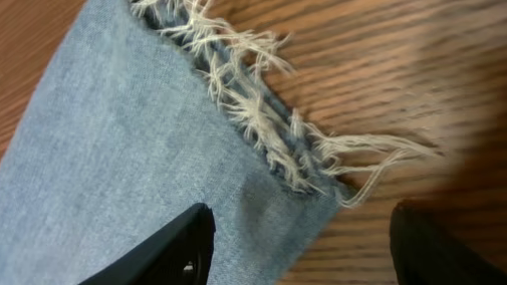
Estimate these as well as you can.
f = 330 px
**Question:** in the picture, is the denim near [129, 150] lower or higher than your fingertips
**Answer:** Higher.

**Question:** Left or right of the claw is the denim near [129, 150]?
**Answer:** left

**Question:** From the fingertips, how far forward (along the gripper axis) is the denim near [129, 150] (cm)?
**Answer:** About 5.4 centimeters.

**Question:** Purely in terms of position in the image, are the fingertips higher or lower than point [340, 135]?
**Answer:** Lower.

